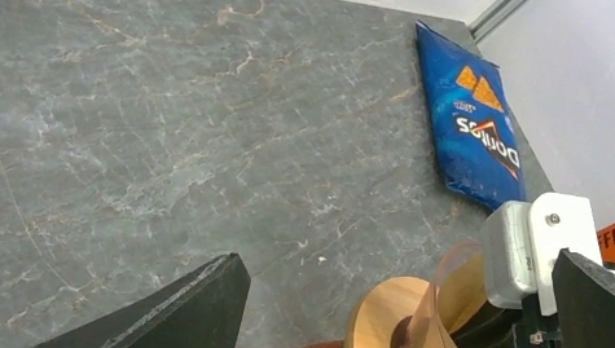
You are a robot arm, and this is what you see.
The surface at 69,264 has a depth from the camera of 44 centimeters.
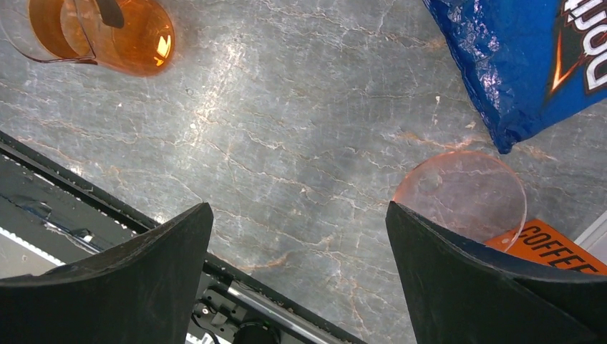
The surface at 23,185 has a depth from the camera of 44 centimeters.
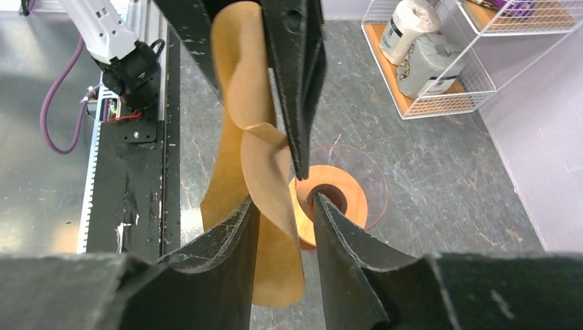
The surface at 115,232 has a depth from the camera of 49 centimeters.
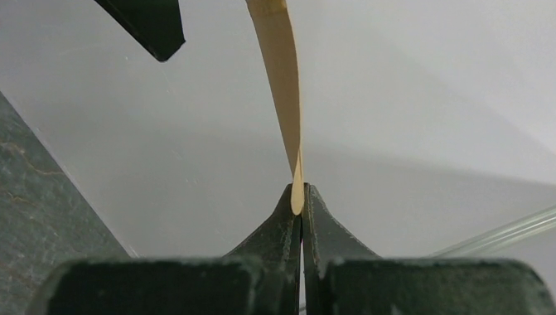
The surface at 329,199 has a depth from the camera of 67 centimeters.
